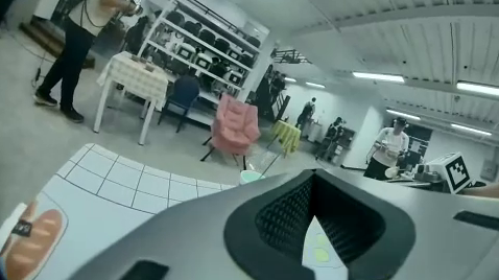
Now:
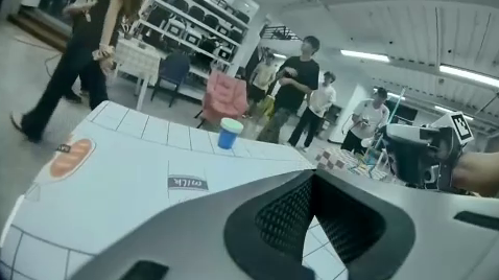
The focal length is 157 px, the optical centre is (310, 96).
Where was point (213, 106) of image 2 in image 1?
[223, 133]
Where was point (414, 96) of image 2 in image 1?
[430, 115]
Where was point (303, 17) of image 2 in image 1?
[313, 40]
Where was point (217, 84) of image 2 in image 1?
[227, 109]
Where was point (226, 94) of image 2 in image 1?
[236, 120]
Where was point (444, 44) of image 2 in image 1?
[459, 60]
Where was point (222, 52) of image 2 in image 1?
[233, 77]
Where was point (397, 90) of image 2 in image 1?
[411, 110]
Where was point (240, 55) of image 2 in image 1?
[251, 80]
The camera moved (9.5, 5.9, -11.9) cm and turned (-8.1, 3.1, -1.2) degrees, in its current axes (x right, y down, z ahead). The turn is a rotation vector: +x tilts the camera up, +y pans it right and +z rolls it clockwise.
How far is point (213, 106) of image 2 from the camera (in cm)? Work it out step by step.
Match in image 1: (223, 133)
Lens distortion: too large to triangulate
Depth ~ 189.0 cm
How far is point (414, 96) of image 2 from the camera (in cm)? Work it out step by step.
Match in image 1: (430, 115)
Lens distortion: too large to triangulate
Depth ~ 475.8 cm
